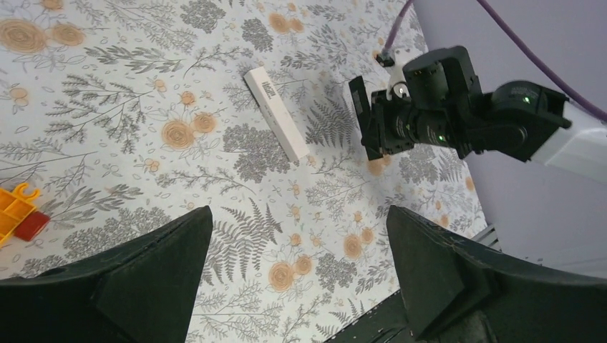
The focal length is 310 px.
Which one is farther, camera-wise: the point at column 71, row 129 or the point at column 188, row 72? point at column 188, row 72
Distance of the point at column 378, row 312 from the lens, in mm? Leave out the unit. 520
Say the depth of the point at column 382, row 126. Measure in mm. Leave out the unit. 467
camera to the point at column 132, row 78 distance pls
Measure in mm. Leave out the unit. 378
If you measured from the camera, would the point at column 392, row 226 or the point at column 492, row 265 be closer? point at column 492, row 265
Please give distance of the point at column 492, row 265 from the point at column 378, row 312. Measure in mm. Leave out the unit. 499
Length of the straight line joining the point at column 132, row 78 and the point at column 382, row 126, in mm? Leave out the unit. 347
